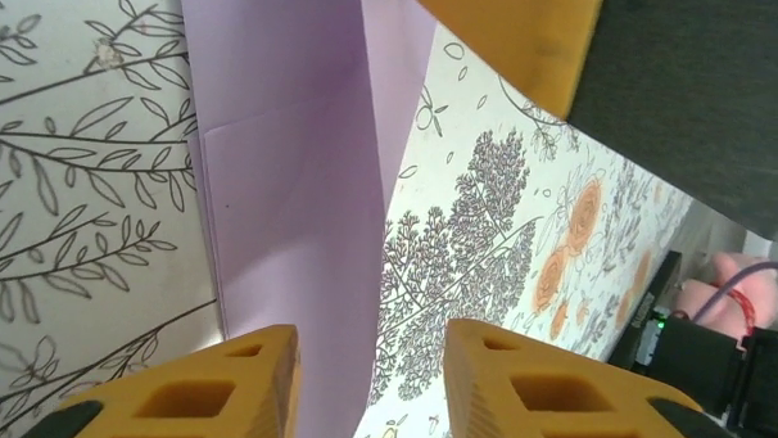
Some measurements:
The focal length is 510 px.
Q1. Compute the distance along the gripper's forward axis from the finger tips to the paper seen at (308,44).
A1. Close to 0.026 m.

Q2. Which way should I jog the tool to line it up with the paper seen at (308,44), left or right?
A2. Left, no doubt.

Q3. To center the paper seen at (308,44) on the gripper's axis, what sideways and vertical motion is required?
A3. It's 0.012 m to the left and 0.050 m up in the gripper's frame.

